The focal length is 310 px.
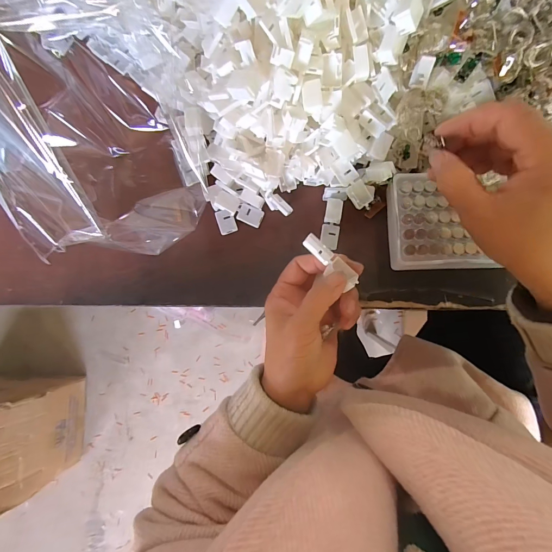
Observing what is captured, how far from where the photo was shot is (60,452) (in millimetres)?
914

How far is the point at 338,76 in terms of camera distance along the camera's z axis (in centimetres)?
27.6

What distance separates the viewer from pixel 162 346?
1.06 metres

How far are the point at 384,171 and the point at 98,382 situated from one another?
1135 mm

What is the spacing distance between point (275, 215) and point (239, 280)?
8.3cm

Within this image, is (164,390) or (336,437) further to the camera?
(164,390)

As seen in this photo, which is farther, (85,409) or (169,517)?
(85,409)

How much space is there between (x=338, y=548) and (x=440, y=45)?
370 mm

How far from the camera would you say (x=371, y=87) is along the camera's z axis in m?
0.29

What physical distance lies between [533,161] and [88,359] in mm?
1256

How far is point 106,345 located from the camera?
107.2cm

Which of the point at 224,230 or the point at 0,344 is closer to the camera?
the point at 224,230

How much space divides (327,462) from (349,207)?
24.5 centimetres

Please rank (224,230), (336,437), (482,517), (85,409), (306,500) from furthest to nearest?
(85,409) → (224,230) → (336,437) → (306,500) → (482,517)

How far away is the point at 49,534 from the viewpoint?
111.7cm

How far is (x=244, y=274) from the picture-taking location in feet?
1.14

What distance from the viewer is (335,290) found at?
0.806 ft

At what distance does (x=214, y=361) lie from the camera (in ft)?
3.44

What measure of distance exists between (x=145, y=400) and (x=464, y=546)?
42.40 inches

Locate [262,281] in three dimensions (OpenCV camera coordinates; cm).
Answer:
(-1.6, 0.6, 34.9)

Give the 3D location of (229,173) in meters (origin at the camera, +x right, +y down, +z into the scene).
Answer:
(-0.049, -0.109, 0.329)

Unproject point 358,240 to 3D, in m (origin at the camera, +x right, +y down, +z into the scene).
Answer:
(0.092, -0.039, 0.347)

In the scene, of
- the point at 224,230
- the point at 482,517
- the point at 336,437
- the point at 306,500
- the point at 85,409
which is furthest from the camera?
the point at 85,409
